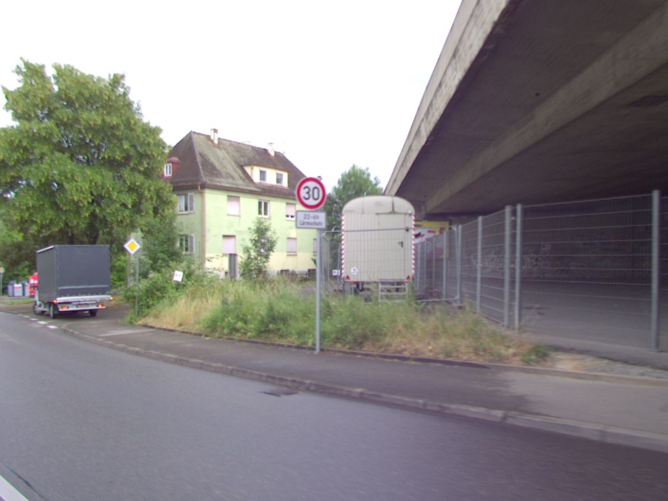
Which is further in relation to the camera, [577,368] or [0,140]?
[0,140]

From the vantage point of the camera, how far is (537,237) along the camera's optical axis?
3963cm

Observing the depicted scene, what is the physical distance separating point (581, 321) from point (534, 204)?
84.9ft

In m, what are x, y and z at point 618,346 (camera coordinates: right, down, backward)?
(4.00, 1.32, -8.04)

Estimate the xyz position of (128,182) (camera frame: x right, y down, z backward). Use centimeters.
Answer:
(-1141, -366, -3282)

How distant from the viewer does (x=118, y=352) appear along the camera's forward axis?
1344 centimetres

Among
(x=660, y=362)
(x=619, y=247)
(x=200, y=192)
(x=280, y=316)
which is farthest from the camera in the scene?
(x=200, y=192)

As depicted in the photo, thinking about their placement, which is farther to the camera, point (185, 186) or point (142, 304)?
point (185, 186)

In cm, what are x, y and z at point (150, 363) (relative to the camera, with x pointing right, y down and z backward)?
(-355, 213, -1136)

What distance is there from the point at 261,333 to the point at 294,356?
8.10 feet

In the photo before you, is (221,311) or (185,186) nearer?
(221,311)

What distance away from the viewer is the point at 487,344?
8.78 m

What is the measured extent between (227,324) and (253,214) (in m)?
32.0

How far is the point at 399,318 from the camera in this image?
416 inches

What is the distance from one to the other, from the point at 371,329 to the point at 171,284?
11.6 m

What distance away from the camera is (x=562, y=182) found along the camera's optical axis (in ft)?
84.2

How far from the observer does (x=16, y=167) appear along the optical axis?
101 ft

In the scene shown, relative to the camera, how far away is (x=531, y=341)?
8487mm

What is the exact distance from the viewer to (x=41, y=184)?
30309 millimetres

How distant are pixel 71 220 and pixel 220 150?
17.2 meters

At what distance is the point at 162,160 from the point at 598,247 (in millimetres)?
29403

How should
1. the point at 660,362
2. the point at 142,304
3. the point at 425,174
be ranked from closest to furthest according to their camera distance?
the point at 660,362 → the point at 142,304 → the point at 425,174

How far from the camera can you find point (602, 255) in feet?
125
